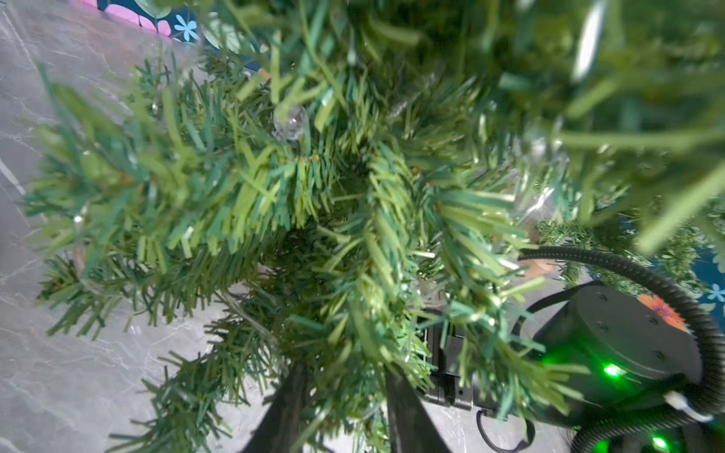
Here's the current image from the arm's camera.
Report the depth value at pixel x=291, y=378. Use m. 0.080 meters, roughly.
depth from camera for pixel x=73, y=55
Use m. Pixel x=73, y=55 sits about 0.307 meters away.
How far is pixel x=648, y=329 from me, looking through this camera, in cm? Maybe 15.7 centimeters.
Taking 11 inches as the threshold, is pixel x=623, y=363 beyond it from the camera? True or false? false
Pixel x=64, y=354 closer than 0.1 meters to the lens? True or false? false
